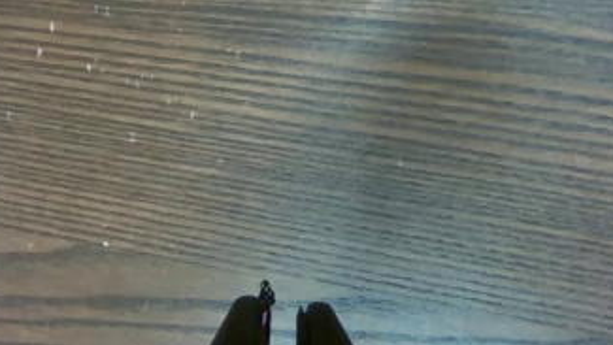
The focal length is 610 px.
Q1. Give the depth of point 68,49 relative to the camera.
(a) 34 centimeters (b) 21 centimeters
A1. (b) 21 centimeters

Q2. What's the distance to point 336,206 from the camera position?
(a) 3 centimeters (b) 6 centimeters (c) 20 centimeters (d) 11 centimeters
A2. (c) 20 centimeters

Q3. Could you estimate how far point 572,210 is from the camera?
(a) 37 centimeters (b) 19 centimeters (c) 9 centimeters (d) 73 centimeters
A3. (b) 19 centimeters

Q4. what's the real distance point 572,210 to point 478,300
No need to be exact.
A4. 4 centimeters

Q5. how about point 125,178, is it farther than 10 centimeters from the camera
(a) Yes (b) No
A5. (a) Yes

